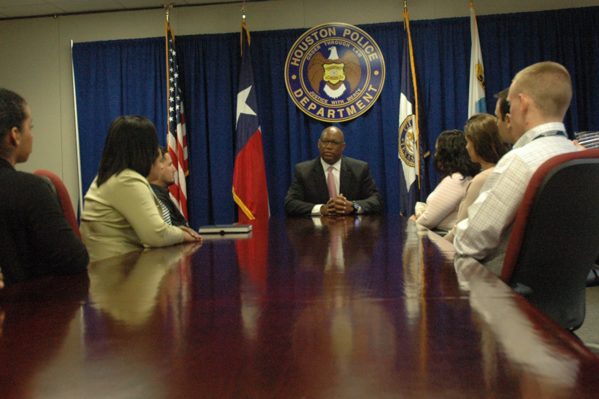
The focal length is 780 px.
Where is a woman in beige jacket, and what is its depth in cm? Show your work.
Position in the image: (127, 195)
Edge pixels: (124, 253), (130, 116)
Size in pixels = √((130 − 124)² + (253 − 116)²) = 137 px
True size ≈ 58.7 cm
Depth = focal length × true size / size in pixels = 780 × 58.7 / 137 = 334.2 cm
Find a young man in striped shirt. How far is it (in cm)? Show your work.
Position in the image: (519, 164)
Edge pixels: (476, 258), (559, 65)
Size in pixels = √((559 − 476)² + (258 − 65)²) = 210 px
True size ≈ 77.3 cm
Depth = focal length × true size / size in pixels = 780 × 77.3 / 210 = 287.1 cm
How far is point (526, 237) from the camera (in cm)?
269.8
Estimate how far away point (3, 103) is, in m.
2.913
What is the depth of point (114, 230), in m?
3.350
